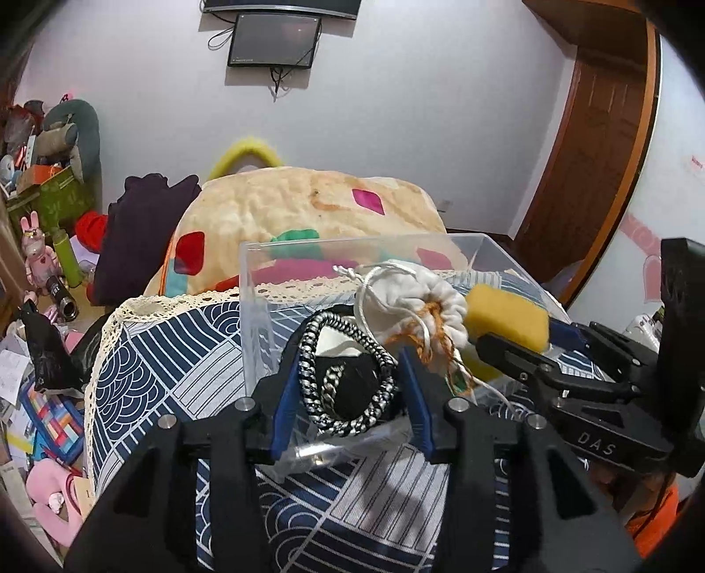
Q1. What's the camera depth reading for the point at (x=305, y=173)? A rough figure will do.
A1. I'd say 68 cm.

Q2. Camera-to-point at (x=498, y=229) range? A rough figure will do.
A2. Depth: 211 cm.

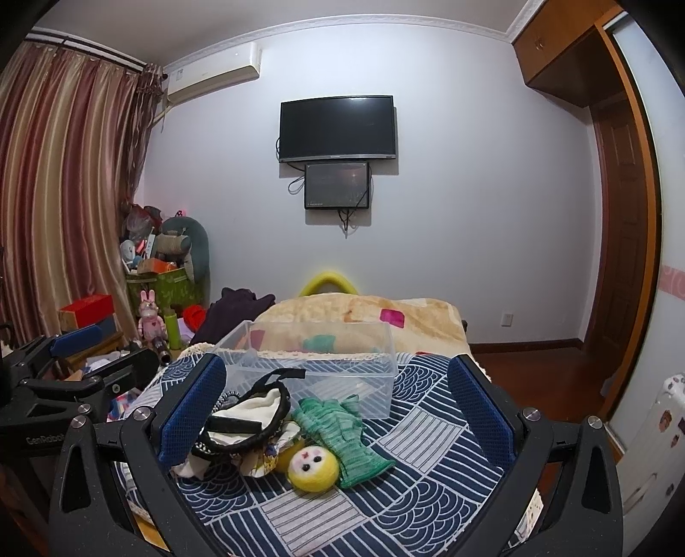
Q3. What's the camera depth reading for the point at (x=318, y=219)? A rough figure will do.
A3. I'd say 164 cm.

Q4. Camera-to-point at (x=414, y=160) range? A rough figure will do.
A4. Depth: 146 cm.

